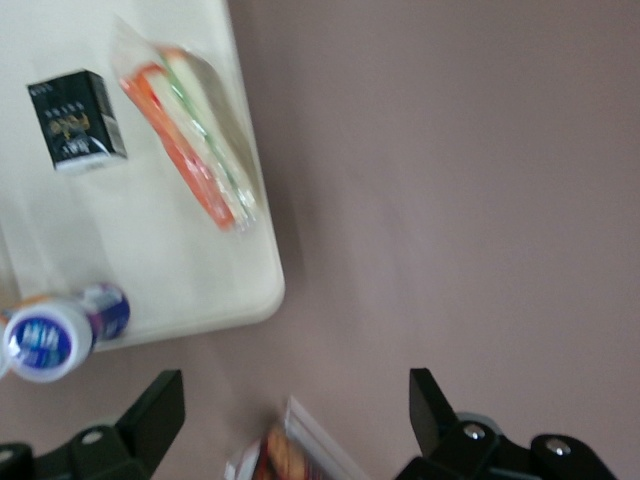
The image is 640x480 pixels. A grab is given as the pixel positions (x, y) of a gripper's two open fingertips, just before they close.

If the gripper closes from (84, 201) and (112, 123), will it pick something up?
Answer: No

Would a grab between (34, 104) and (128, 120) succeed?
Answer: Yes

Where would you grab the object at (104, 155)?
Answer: [[60, 177], [137, 148]]

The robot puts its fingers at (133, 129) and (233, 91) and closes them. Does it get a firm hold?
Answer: Yes

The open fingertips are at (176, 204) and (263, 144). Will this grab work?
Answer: Yes

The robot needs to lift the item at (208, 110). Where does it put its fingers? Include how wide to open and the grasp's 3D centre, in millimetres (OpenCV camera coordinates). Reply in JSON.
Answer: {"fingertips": [[149, 151], [231, 90]], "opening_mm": 78, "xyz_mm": [-102, -91, 291]}

